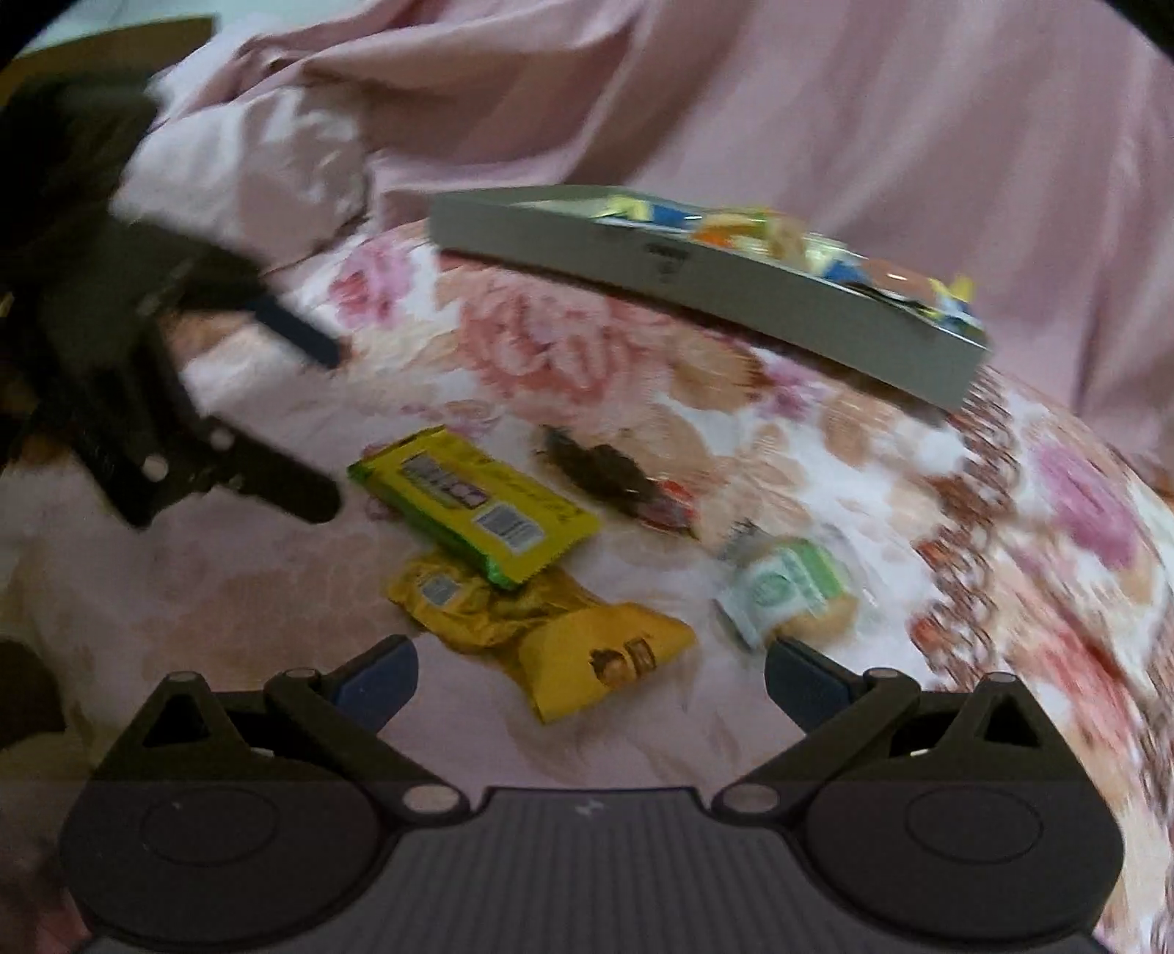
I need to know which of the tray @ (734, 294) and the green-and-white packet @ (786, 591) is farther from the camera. The tray, it's more distant.
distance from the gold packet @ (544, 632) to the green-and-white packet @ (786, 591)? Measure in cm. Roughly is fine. It's about 9 cm.
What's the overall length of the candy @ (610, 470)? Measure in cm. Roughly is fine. Looks like 8 cm.
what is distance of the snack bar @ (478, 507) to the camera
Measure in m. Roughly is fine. The depth is 0.22 m.
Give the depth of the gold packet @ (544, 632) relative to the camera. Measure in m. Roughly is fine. 0.17 m, roughly.
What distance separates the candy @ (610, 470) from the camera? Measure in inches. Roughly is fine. Roughly 10 in.
